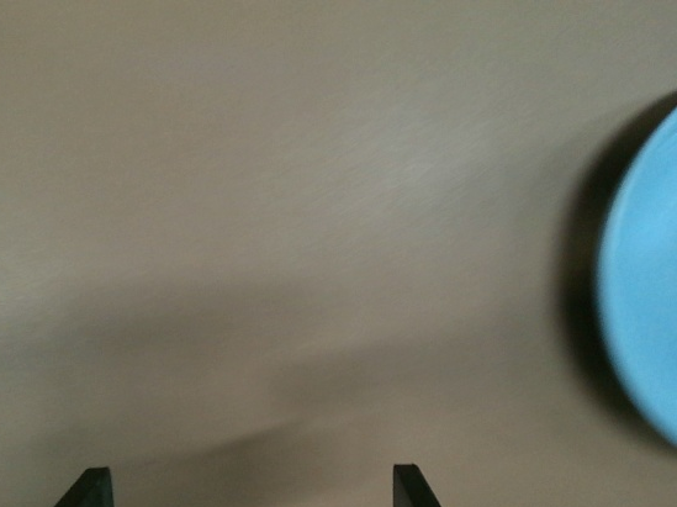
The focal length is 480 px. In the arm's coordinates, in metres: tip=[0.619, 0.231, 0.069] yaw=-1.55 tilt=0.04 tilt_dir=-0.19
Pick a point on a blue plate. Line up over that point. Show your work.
Blue plate: pixel (636, 265)
Going straight down, the gripper lands at: (260, 406)
Gap right in the image ≈ 0.184 m
Gap up in the image ≈ 0.067 m
Image right, in the arm's axes = (cos(yaw), sin(yaw)) = (cos(-1.55), sin(-1.55)) = (0.021, -1.000)
Image up, in the arm's axes = (-sin(yaw), cos(yaw)) = (1.000, 0.021)
Move = gap right · image right + gap up · image up = 0.184 · (0.021, -1.000) + 0.067 · (1.000, 0.021) = (0.071, -0.183) m
New position = tip + move = (0.619, 0.231) + (0.071, -0.183) = (0.690, 0.048) m
Length of the move = √(0.071² + (-0.183)²) = 0.196 m
Lined up already (within 0.02 m)? 0.196 ≥ 0.02, so no
